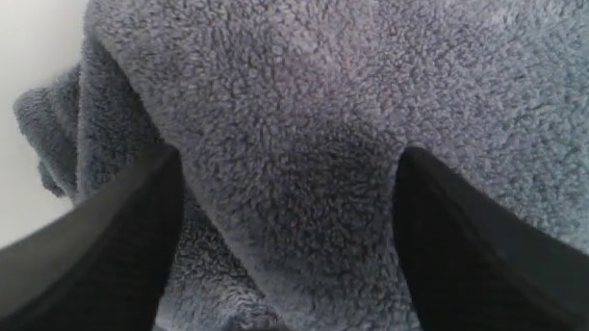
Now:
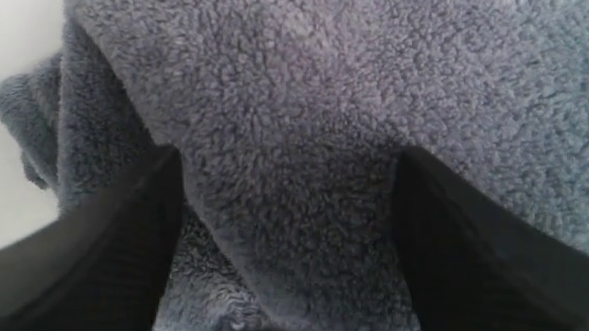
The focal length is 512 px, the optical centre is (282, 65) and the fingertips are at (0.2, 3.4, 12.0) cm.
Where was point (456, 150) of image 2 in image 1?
[450, 157]
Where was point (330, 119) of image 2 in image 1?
[333, 128]
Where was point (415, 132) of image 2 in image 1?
[412, 141]
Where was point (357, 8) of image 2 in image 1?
[358, 27]
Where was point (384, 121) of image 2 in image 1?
[383, 131]
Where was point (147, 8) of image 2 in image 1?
[164, 27]
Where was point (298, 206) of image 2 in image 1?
[304, 209]
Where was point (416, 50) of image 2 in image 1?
[412, 65]
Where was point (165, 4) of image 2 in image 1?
[181, 23]
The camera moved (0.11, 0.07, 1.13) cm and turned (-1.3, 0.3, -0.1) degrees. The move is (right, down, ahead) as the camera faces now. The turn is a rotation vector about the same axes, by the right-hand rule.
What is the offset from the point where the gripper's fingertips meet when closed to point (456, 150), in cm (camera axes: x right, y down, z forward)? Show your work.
In image 1: (450, 157)
Lens distortion: small, but the shift is too small to rely on once the turn is undone
Estimated depth ≈ 12.7 cm
Right of the camera = (x - centre x) × depth / focal length = (456 - 282) × 12.7 / 512 = 4.3 cm
Down from the camera = (y - centre y) × depth / focal length = (150 - 65) × 12.7 / 512 = 2.1 cm
Offset = (right, down, depth) - fingertips = (4.3, 2.1, 12.7) - (0.2, 3.4, 12.0) = (4.1, -1.3, 0.7) cm
Between the fingers? maybe
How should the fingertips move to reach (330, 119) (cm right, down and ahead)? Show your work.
In image 1: (333, 128)
Lens distortion: small
With the camera's turn undone = (333, 128) rotated by (1.3, -0.3, 0.1) degrees = (330, 116)
Parallax in y = 116 - 119 = -3 px, too small to triangulate
Estimated depth ≈ 12.9 cm
Right of the camera = (x - centre x) × depth / focal length = (330 - 282) × 12.9 / 512 = 1.2 cm
Down from the camera = (y - centre y) × depth / focal length = (119 - 65) × 12.9 / 512 = 1.4 cm
Offset = (right, down, depth) - fingertips = (1.2, 1.4, 12.9) - (0.2, 3.4, 12.0) = (1.0, -2.0, 0.9) cm
Between the fingers? no
